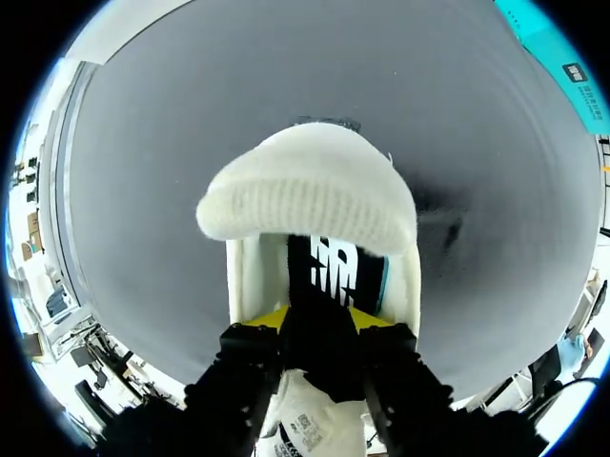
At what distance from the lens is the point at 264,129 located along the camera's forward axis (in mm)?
131

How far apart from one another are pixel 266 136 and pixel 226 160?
37 millimetres

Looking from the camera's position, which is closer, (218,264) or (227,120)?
(227,120)

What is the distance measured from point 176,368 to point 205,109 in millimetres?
405

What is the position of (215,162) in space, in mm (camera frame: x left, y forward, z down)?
(83, 139, -58)

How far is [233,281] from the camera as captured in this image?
0.280 feet

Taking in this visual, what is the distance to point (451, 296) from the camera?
16.0cm

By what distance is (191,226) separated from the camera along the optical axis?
15.4 centimetres

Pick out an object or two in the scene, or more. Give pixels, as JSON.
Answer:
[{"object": "black insole", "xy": [335, 272]}]

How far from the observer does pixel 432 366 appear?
18.9 cm

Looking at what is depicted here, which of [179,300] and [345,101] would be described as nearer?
[345,101]

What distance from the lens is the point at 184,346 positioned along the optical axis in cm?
20.4

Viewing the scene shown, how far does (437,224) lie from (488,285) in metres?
0.110

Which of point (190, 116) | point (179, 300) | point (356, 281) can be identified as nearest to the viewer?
point (356, 281)

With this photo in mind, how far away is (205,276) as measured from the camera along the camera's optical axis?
0.167 metres

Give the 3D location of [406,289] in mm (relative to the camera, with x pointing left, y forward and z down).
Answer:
(-41, 85, 26)

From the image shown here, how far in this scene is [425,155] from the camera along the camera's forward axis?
12.9 centimetres

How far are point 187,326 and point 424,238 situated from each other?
0.277 meters
